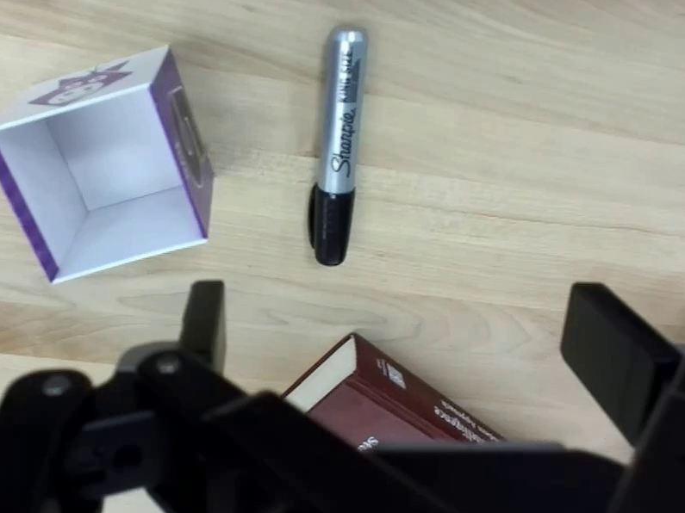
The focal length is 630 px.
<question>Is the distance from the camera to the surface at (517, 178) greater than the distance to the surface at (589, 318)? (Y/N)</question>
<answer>Y.</answer>
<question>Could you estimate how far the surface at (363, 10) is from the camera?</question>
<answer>About 33.6 cm.</answer>
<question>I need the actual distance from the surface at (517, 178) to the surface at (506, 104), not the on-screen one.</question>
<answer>About 4.9 cm.</answer>
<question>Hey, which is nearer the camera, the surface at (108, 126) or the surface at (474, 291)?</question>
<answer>The surface at (108, 126).</answer>
